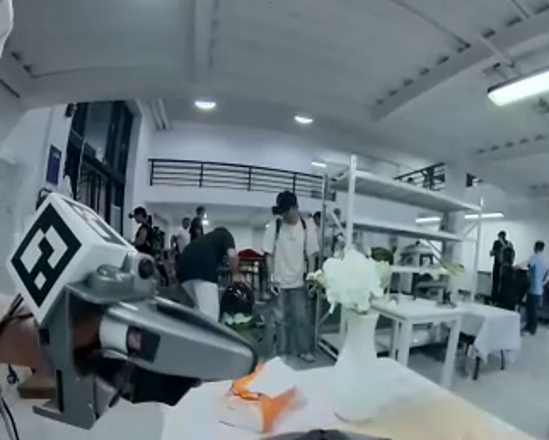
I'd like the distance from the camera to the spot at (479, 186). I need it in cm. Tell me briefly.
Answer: From the lens, the spot at (479, 186) is about 504.9 cm away.
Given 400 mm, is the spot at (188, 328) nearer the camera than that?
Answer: Yes
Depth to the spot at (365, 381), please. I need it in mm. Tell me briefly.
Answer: Looking through the camera, the spot at (365, 381) is about 347 mm away.
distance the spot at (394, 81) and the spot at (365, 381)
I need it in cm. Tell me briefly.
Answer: As the crow flies, the spot at (394, 81) to the spot at (365, 381) is 298.6 cm.
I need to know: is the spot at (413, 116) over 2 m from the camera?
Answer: Yes
